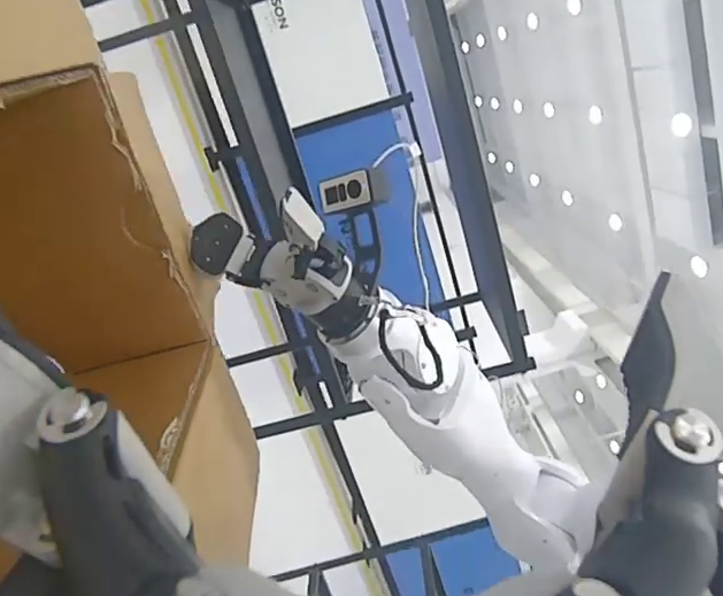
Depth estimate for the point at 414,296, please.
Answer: Approx. 3.48 m
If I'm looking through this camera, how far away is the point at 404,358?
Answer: Approx. 0.52 m
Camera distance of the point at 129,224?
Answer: Approx. 0.40 m
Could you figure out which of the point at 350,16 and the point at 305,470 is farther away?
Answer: The point at 305,470
